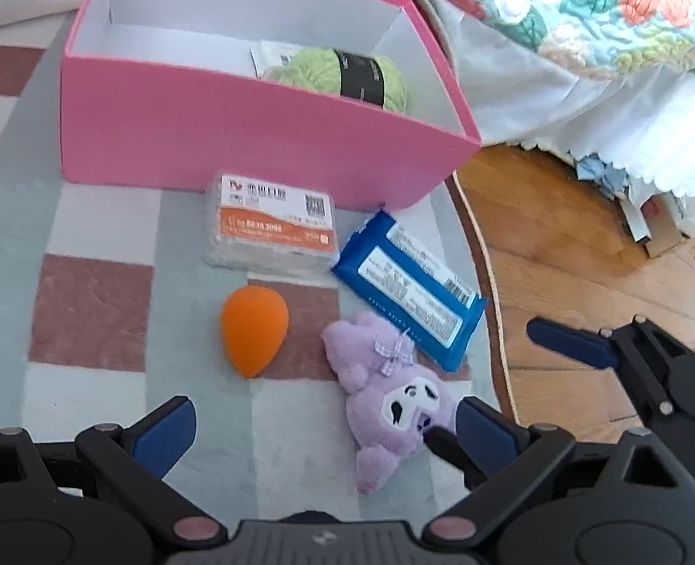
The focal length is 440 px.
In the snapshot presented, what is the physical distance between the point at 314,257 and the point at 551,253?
37.9cm

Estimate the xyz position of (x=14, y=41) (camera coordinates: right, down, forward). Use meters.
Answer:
(-0.295, -0.224, 0.262)

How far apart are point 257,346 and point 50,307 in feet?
0.415

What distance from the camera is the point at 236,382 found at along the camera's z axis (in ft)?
0.828

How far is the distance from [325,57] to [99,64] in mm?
193

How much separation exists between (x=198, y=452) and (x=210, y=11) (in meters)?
0.380

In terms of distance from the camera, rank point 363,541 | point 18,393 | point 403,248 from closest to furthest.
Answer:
point 363,541, point 18,393, point 403,248

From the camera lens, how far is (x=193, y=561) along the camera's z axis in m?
0.049

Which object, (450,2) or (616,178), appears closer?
(450,2)

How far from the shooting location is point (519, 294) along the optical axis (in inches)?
17.73

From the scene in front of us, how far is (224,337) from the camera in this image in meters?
0.242

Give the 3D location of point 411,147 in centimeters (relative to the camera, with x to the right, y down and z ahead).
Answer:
(4.6, -9.5, 29.5)

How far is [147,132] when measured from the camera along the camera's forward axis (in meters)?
0.228

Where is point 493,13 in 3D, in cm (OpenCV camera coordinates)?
(15.6, -28.0, 37.5)

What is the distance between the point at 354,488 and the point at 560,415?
0.266m

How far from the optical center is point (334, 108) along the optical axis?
24.5 centimetres

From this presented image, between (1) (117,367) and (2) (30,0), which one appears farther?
(2) (30,0)

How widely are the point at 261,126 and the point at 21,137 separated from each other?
0.183m

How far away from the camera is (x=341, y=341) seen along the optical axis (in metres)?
0.273

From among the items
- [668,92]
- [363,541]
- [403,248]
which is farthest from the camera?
[668,92]

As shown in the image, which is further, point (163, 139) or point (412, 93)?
point (412, 93)

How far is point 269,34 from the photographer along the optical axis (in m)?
0.388

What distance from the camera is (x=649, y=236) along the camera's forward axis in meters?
0.729
